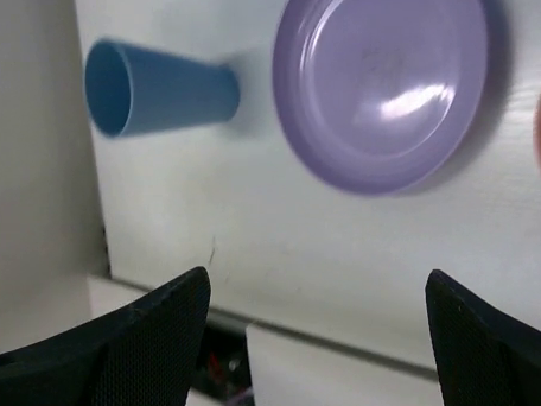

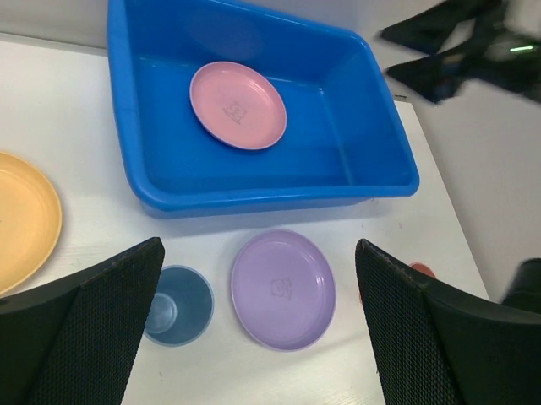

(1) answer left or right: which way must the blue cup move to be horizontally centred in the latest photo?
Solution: Right.
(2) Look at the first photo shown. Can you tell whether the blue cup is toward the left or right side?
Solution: Left.
